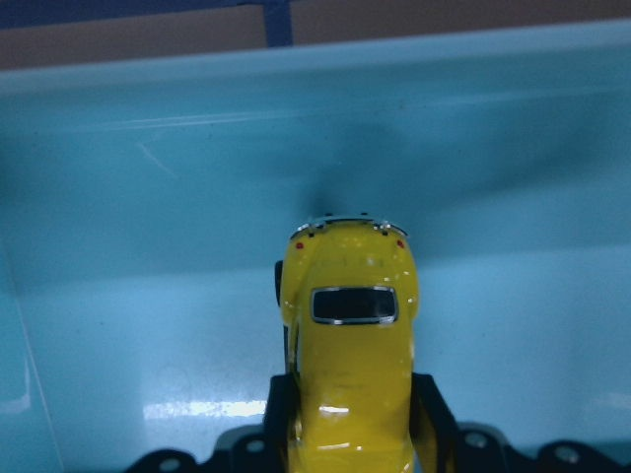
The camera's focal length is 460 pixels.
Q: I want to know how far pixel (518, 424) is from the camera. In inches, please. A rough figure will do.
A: Roughly 9 inches from the viewpoint.
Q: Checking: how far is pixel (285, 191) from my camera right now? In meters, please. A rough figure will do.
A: Somewhere near 0.19 meters.
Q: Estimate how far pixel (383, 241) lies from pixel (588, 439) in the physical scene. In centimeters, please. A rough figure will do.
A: Estimated: 17 centimeters.
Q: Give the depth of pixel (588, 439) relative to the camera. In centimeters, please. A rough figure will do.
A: Looks like 23 centimeters.
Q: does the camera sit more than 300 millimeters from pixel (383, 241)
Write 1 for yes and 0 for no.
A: 0
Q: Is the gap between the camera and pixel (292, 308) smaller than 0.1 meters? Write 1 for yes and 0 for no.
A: 0
